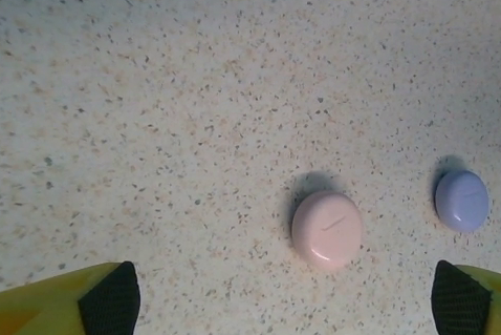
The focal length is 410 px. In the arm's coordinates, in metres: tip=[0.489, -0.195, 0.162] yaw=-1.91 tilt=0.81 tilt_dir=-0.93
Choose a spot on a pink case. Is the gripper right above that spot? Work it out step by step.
Pink case: pixel (326, 228)
Spot straight below the gripper: (149, 240)
Gap right in the picture: about 0.101 m
Gap up in the picture: about 0.005 m
Picture right, in the arm's axes = (cos(yaw), sin(yaw)) = (cos(-1.91), sin(-1.91)) = (-0.333, -0.943)
Picture up, in the arm's axes = (-sin(yaw), cos(yaw)) = (0.943, -0.333)
Move = gap right * picture right + gap up * picture up = 0.101 * (-0.333, -0.943) + 0.005 * (0.943, -0.333) = (-0.029, -0.097) m
Goal = tip + move = (0.489, -0.195) + (-0.029, -0.097) = (0.460, -0.292) m
Length of the move = sqrt((-0.029)^2 + (-0.097)^2) = 0.101 m
Lined up (within 0.02 m)? 0.101 >= 0.02, so no
